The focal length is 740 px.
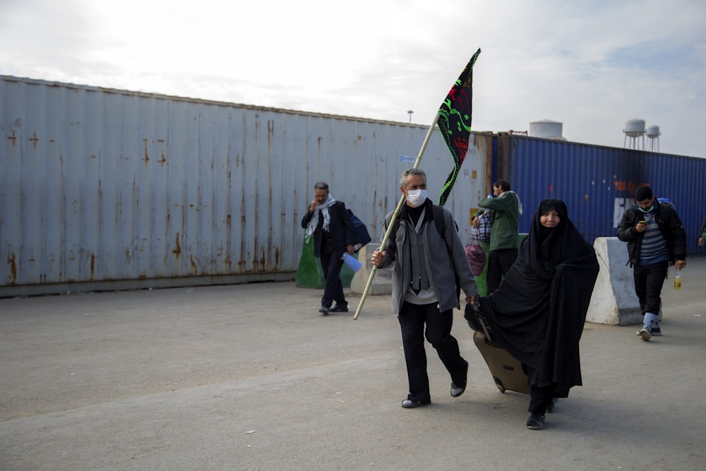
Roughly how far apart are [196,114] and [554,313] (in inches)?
373

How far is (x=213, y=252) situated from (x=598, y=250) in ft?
21.7

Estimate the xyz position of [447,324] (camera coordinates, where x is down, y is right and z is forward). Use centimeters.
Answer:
(63, 67, 522)

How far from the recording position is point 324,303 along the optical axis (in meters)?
10.0

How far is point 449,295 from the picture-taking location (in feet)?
16.9

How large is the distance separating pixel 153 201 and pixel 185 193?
62 cm

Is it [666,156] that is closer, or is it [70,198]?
[70,198]

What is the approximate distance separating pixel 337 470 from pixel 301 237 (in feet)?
35.0

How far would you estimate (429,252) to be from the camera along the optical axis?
5219 mm

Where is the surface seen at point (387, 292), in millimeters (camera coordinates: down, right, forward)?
(966, 578, 12547)

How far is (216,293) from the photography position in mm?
12375

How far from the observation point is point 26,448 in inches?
169

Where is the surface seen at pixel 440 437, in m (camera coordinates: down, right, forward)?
(1.25, 0.54, 4.59)

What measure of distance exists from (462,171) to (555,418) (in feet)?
41.2

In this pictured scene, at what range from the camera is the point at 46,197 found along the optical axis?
11359 mm

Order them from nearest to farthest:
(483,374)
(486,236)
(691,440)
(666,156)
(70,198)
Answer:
(691,440)
(483,374)
(486,236)
(70,198)
(666,156)

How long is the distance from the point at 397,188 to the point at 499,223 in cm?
707

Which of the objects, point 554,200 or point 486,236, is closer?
point 554,200

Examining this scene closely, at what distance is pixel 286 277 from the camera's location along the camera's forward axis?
14562 millimetres

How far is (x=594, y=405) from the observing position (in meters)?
5.39

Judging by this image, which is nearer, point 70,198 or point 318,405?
point 318,405

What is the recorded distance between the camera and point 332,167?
14.9 meters

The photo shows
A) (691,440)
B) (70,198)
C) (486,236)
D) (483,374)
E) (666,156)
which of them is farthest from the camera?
(666,156)
